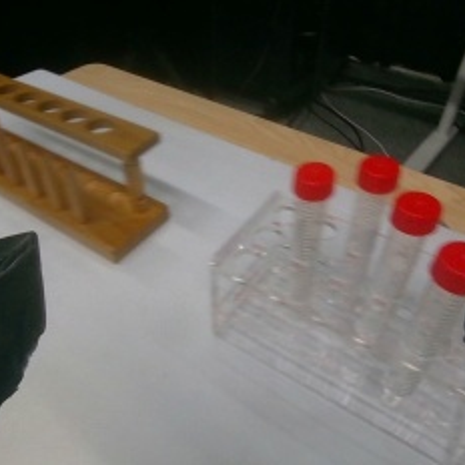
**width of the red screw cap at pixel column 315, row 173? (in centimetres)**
I'd say 1.8 cm.

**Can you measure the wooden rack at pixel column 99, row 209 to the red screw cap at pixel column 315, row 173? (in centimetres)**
They're about 21.6 cm apart.

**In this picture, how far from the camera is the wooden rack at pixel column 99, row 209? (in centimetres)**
It's 37.2 cm away.

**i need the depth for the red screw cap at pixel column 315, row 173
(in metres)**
0.213 m.

